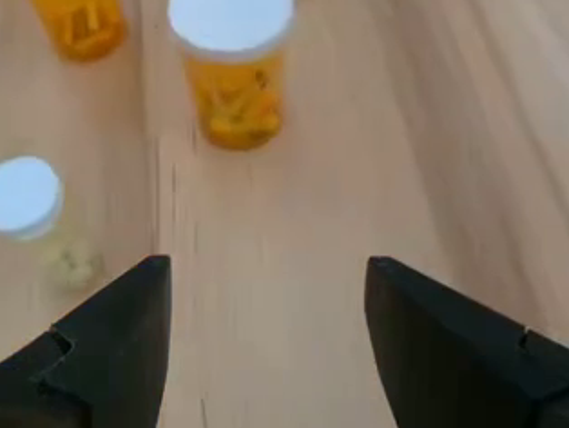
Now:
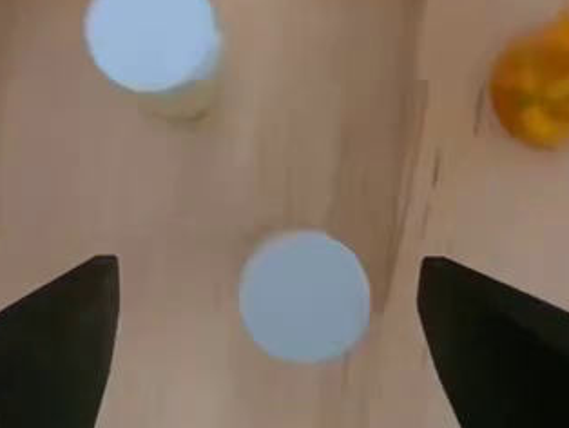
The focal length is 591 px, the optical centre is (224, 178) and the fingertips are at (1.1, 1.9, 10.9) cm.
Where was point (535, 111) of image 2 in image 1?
[218, 121]
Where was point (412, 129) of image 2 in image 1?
[152, 163]
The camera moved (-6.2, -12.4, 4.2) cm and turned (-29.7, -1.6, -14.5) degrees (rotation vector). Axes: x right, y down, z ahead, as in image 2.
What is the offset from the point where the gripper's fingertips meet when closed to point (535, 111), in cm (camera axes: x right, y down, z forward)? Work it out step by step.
In image 1: (218, 121)
Lens distortion: small
Corrected for the turn = (218, 121) rotated by (29.7, 1.6, 14.5) degrees = (298, -232)
Parallax in y = -232 - 111 = -343 px
Pixels from centre = -232 - 178 = -410 px
Depth = (focal length * move down - pixels from centre * move ahead) / parallax = (591 * (-12.4) - (-410) * 4.2) / (-343) = (-7328.4 - (-1722)) / (-343) = -5606.4 / (-343) = 16.3 cm
Right of the camera = (x - centre x) * depth / focal length = (535 - 224) * 16.3 / 591 = 8.6 cm
Down from the camera = (y - centre y) * depth / focal length = (111 - 178) * 16.3 / 591 = -1.8 cm
Offset = (right, down, depth) - fingertips = (8.6, -1.8, 16.3) - (1.1, 1.9, 10.9) = (7.5, -3.7, 5.4) cm
Between the fingers? no
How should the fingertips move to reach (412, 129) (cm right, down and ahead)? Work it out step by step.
In image 1: (152, 163)
Lens distortion: small
Corrected for the turn = (152, 163) rotated by (29.7, 1.6, 14.5) degrees = (209, -195)
Parallax in y = -195 - 129 = -324 px
Pixels from centre = -195 - 178 = -373 px
Depth = (focal length * move down - pixels from centre * move ahead) / parallax = (591 * (-12.4) - (-373) * 4.2) / (-324) = (-7328.4 - (-1566.6)) / (-324) = -5761.8 / (-324) = 17.8 cm
Right of the camera = (x - centre x) * depth / focal length = (412 - 224) * 17.8 / 591 = 5.7 cm
Down from the camera = (y - centre y) * depth / focal length = (129 - 178) * 17.8 / 591 = -1.5 cm
Offset = (right, down, depth) - fingertips = (5.7, -1.5, 17.8) - (1.1, 1.9, 10.9) = (4.6, -3.4, 6.9) cm
Between the fingers? no
